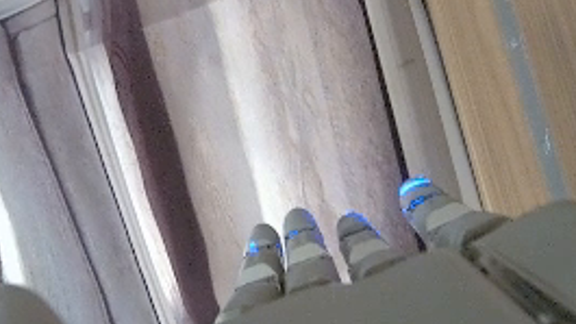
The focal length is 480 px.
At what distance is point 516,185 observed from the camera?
1.011 ft

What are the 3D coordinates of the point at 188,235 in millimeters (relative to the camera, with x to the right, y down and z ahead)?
(-83, 55, 384)

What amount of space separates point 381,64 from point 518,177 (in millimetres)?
118

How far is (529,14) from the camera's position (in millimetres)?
252

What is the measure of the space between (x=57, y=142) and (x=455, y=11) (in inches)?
12.62

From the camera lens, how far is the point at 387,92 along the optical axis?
0.36 meters

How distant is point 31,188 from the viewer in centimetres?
40.2

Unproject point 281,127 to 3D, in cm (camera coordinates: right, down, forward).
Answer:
(-0.7, -2.4, 36.2)

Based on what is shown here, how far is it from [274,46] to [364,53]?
0.07 meters

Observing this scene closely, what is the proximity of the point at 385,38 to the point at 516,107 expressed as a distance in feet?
0.38

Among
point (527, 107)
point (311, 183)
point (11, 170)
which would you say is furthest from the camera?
point (11, 170)

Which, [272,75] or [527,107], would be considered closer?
[527,107]

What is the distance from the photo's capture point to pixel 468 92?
345mm

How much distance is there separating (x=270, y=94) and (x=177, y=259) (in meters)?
0.15

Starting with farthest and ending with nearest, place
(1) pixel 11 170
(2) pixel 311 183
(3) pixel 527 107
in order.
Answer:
(1) pixel 11 170, (2) pixel 311 183, (3) pixel 527 107

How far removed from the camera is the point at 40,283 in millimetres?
421

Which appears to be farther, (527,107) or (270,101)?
(270,101)

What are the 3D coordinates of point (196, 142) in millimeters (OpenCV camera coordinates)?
(-75, -14, 378)

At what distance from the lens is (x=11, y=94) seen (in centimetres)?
39.0

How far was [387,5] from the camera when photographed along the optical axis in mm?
375

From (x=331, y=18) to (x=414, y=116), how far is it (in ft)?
0.29

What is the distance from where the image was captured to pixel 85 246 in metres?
0.41
